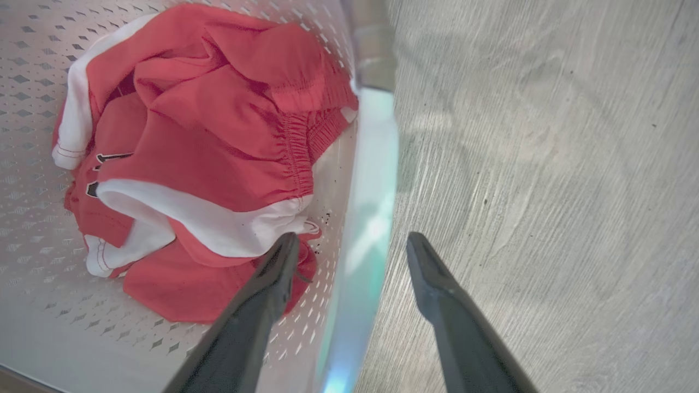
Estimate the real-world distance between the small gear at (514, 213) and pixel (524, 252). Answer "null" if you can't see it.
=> null
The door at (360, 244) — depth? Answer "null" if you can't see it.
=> null
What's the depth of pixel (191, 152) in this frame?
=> Pixel (191, 152) appears at a camera distance of 6.1 in.
